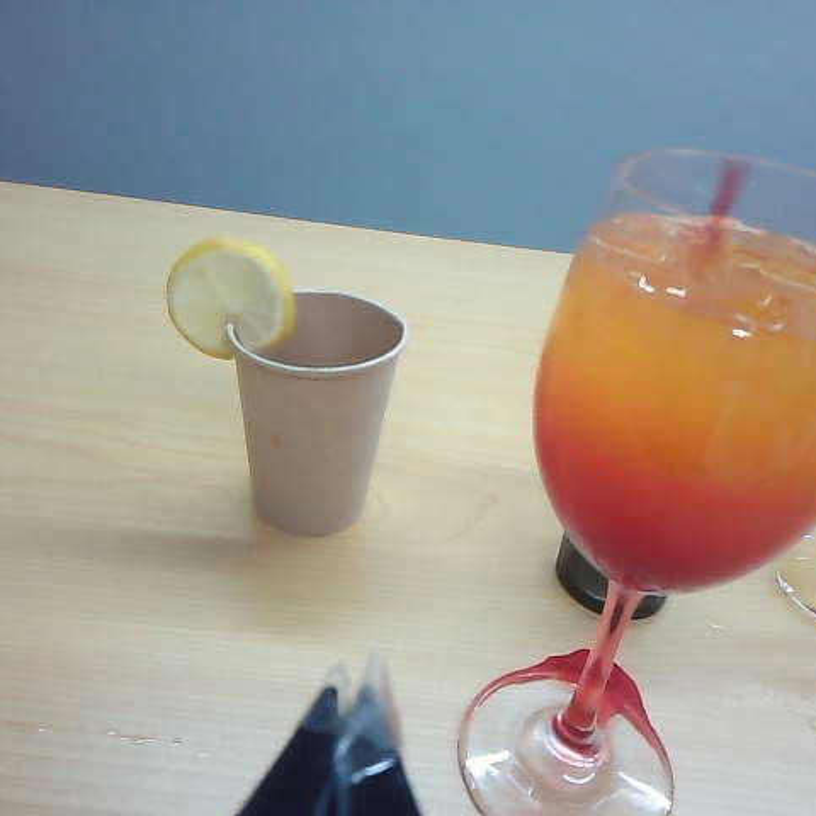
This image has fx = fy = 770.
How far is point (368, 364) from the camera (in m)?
0.303
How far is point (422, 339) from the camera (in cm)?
53.2
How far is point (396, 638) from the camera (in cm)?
30.9
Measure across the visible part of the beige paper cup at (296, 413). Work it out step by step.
Actual span ≈ 10.8 cm
Endpoints: (269, 522), (327, 293)
Span in pixels = sqrt((327 - 269)^2 + (522 - 293)^2) = 236 px
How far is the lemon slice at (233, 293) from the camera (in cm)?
33.8
